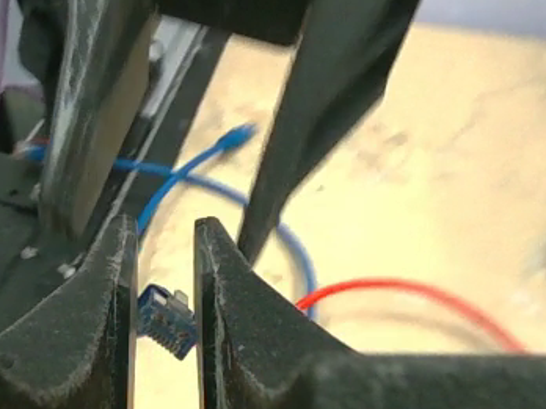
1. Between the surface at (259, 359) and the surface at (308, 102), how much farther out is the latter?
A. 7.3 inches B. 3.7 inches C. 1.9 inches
C
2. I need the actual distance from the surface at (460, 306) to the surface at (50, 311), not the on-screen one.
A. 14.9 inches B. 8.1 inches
A
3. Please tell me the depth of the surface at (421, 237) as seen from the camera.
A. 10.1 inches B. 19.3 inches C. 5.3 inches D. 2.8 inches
B
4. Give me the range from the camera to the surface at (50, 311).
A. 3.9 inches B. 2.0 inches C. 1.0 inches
A
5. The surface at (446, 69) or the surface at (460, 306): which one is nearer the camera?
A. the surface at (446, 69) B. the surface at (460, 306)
B
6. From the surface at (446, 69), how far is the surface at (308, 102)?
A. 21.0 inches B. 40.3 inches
A
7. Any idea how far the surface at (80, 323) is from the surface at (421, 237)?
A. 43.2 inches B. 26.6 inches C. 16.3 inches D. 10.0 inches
C
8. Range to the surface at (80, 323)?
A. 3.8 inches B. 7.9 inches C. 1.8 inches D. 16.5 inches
A
